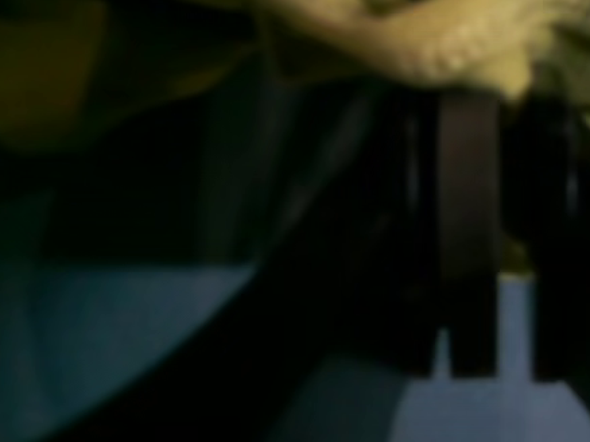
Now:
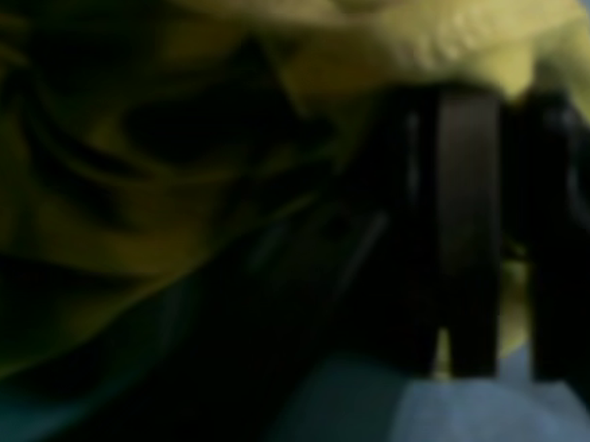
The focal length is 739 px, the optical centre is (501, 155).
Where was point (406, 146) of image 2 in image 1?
on the gripper
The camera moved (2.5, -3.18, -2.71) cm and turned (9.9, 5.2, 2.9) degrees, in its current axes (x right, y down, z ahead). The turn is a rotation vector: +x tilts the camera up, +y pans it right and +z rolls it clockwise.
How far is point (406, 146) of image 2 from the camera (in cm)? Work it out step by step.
In image 1: it moves with the camera, so can't triangulate
Depth: about 9.4 cm
